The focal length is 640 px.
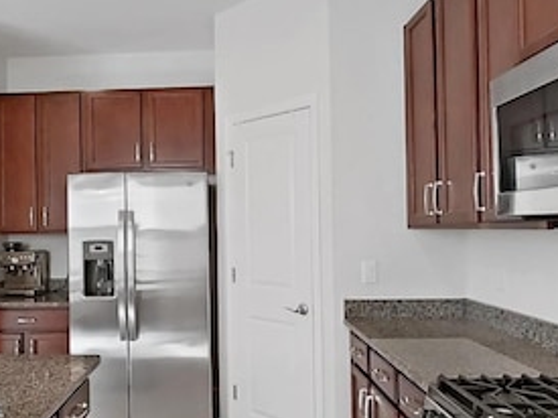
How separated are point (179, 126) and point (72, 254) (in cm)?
119

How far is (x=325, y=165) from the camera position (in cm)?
341

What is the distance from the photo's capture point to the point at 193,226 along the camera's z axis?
13.3 ft

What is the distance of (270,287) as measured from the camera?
371 centimetres

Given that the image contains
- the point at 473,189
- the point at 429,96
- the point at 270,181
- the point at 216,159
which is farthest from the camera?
the point at 216,159

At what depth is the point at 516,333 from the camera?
2.79m

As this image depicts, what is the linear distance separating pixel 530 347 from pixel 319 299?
1135mm

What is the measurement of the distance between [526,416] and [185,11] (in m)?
3.21

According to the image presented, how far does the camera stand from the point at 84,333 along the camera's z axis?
401cm

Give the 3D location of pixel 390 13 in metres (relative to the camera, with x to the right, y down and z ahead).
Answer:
(0.56, -1.01, 3.45)

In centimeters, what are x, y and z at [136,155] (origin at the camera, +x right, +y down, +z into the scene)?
(-104, -38, 452)

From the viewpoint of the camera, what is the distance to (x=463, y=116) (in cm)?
256

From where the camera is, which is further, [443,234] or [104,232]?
[104,232]

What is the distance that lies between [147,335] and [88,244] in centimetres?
71

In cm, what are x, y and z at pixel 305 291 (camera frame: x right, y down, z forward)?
(13, 45, 350)

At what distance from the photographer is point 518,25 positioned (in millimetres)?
1905

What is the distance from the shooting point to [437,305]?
3372 mm

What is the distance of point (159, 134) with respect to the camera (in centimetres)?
451

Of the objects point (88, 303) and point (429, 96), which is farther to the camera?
point (88, 303)

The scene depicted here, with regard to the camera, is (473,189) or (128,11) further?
(128,11)

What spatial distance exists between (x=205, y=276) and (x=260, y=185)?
726 mm

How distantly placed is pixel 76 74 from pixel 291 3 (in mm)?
2063

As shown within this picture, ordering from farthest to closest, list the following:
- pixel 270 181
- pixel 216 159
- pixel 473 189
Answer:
1. pixel 216 159
2. pixel 270 181
3. pixel 473 189
